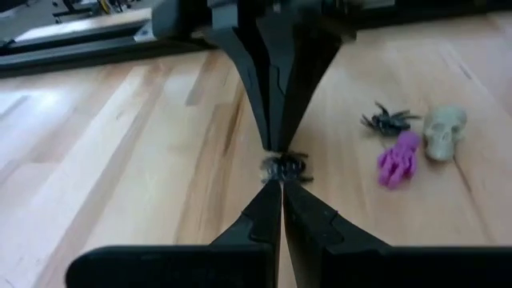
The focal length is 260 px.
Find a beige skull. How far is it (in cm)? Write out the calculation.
Position in the image: (444, 132)
Opposite edges: (430, 158), (451, 105)
Size in the image = √((451 − 430)² + (158 − 105)²) = 57 px
Actual size ≈ 3.1 cm
Depth = focal length × actual size / size in the image = 260 × 3.1 / 57 = 14.1 cm
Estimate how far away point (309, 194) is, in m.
0.09
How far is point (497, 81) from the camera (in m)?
0.17
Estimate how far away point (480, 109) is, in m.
0.16
